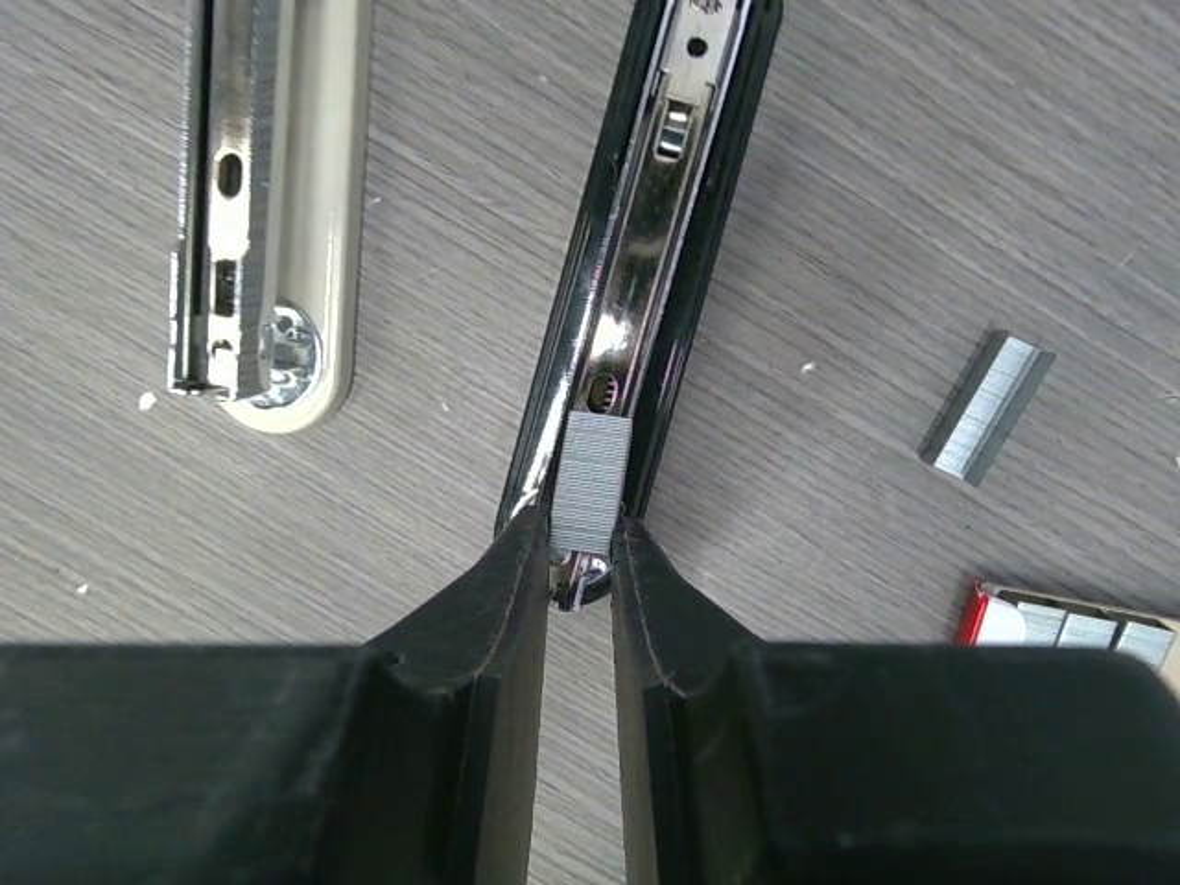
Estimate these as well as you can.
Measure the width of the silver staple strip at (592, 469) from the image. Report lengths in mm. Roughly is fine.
12 millimeters.
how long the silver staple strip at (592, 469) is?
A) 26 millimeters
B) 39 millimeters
A)
